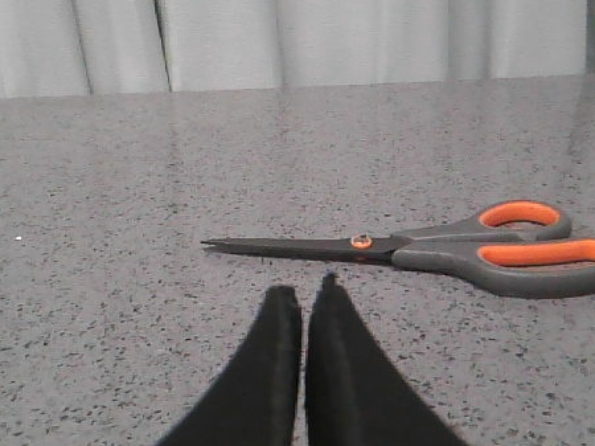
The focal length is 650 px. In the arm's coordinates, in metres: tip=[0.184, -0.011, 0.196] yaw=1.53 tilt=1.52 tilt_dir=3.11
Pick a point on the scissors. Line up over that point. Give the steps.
Scissors: at (438, 249)
Where the gripper would land: below the picture
Error right in the picture ~ 0.064 m
Error up in the picture ~ 0.170 m
Picture right, in the arm's axes = (cos(yaw), sin(yaw)) = (cos(1.53), sin(1.53)) = (0.041, 0.999)
Picture up, in the arm's axes = (-sin(yaw), cos(yaw)) = (-0.999, 0.041)
Move = error right * picture right + error up * picture up = 0.064 * (0.041, 0.999) + 0.170 * (-0.999, 0.041) = (-0.167, 0.071) m
New position = tip + move = (0.184, -0.011) + (-0.167, 0.071) = (0.017, 0.060) m
Length of the move = sqrt((-0.167)**2 + 0.071**2) = 0.181 m
Lined up already (within 0.02 m)? 0.181 >= 0.02, so no
